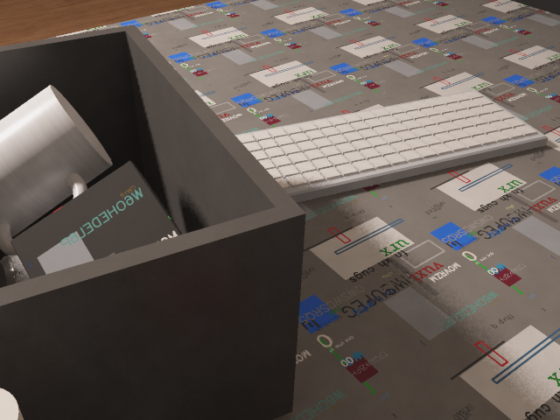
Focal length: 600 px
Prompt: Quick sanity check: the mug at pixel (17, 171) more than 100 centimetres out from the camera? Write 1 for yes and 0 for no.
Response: 0

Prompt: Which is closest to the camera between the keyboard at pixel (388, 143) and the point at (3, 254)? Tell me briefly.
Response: The point at (3, 254), I think.

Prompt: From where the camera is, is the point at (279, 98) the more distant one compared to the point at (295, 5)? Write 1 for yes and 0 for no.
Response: 0

